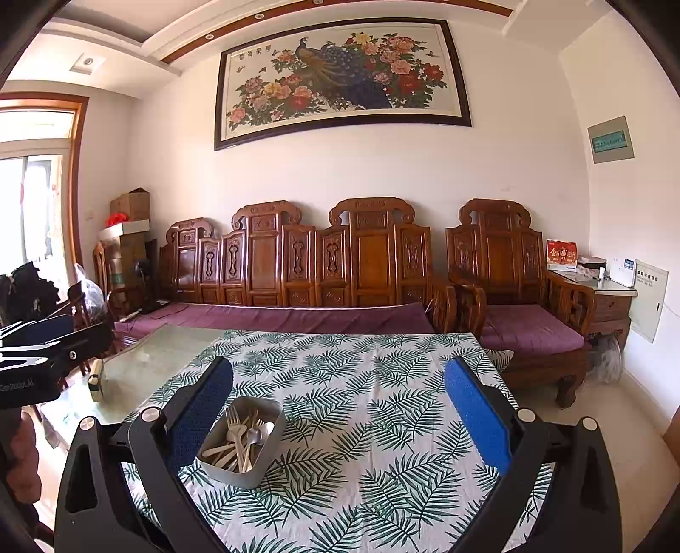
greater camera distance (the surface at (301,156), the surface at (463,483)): The surface at (301,156).
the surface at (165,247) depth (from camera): 1.83 metres.
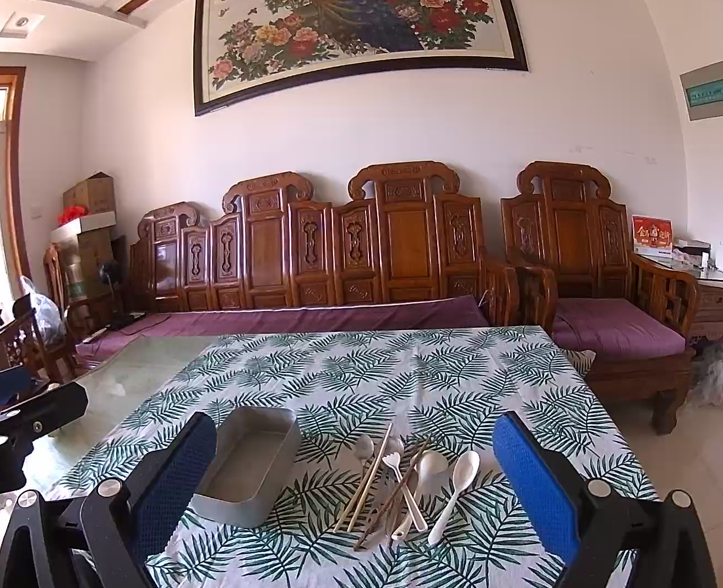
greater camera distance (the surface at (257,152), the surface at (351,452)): The surface at (257,152).
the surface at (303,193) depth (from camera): 1.61 metres.
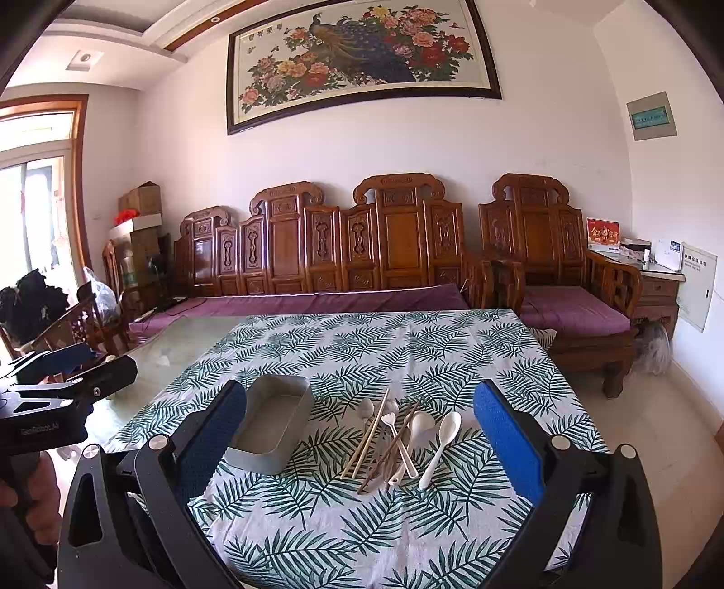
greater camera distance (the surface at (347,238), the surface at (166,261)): The surface at (166,261).
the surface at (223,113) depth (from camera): 1.48 metres.
